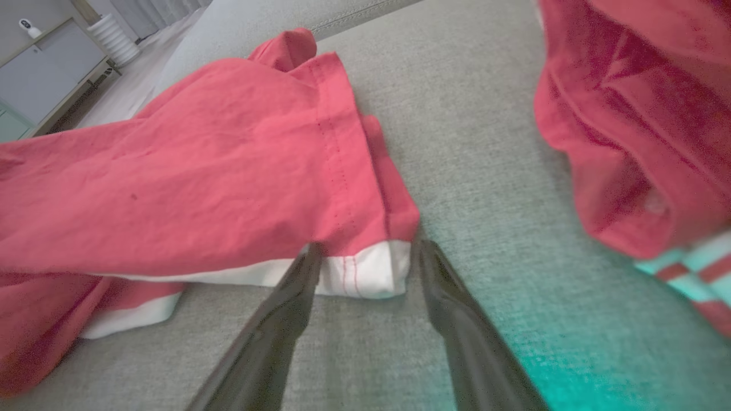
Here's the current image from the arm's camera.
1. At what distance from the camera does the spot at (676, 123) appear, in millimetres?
66 mm.
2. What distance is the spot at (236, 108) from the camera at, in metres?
0.140 m.
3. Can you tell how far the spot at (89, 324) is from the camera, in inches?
5.0 in.
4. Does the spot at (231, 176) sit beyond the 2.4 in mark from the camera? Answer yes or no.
Yes.
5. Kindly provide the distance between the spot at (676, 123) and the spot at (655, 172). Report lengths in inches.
0.6 in.
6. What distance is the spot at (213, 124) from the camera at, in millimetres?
137 mm.
